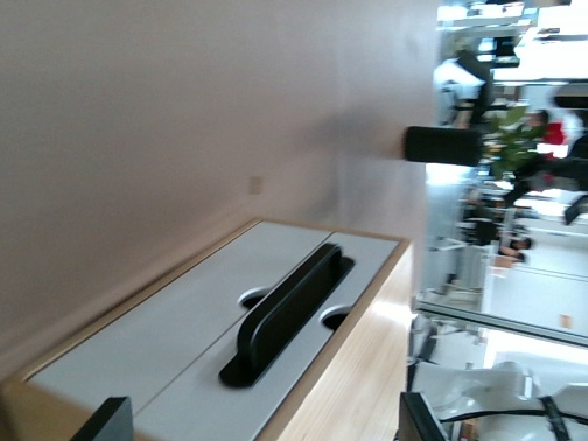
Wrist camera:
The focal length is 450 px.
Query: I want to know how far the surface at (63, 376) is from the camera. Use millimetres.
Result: 327 mm
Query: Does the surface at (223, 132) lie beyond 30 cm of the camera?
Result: yes
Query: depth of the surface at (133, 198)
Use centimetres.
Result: 41.4 cm
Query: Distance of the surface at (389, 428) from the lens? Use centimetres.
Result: 52.5 cm
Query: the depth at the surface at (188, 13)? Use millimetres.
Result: 446 mm
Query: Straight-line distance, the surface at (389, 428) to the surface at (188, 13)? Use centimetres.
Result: 50.4 cm
